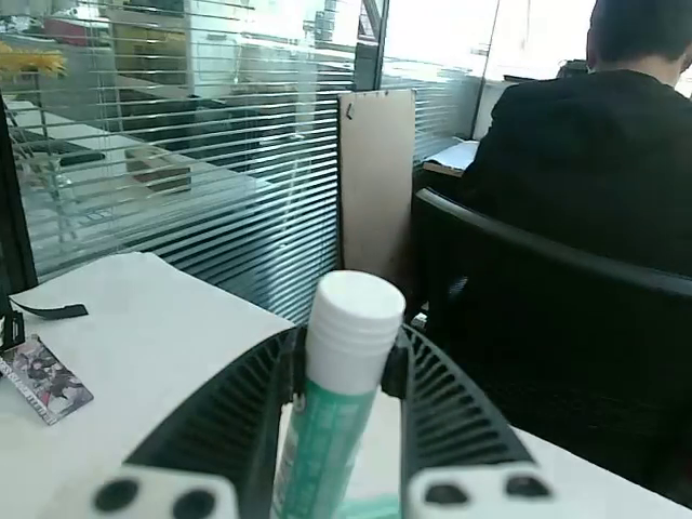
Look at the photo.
Give me the depth of the small printed card seen at column 43, row 378.
515mm.
Checking: how far is the glue stick seen at column 330, row 433 from my camera right now?
122mm.
Estimate the distance from the camera to the black strap seen at column 49, row 311.
648mm.
Measure how much further back point column 423, row 172 is relative to point column 106, row 249.
907mm.
depth from camera for point column 258, row 487
84mm.
So which is further, point column 277, row 247 or point column 524, row 203?
Point column 277, row 247.
